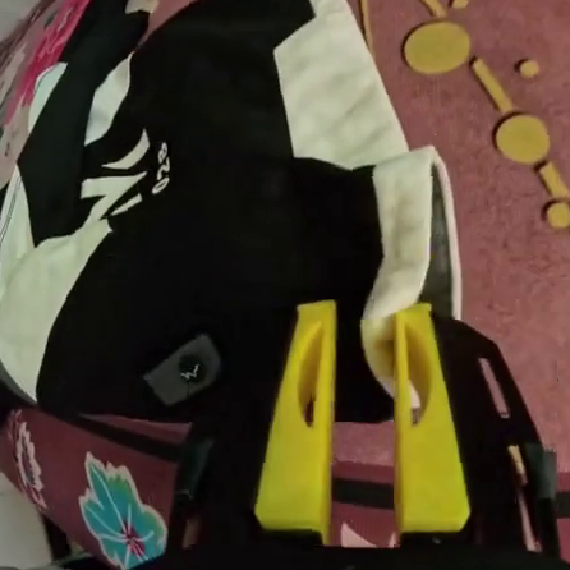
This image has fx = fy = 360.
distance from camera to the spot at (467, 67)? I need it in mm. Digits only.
199

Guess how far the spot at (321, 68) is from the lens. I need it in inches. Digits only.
9.2

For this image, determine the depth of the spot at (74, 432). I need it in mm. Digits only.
382

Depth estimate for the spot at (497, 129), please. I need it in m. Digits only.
0.183

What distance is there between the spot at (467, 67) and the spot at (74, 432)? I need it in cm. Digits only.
53.0

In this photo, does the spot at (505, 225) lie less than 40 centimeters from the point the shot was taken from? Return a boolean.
True

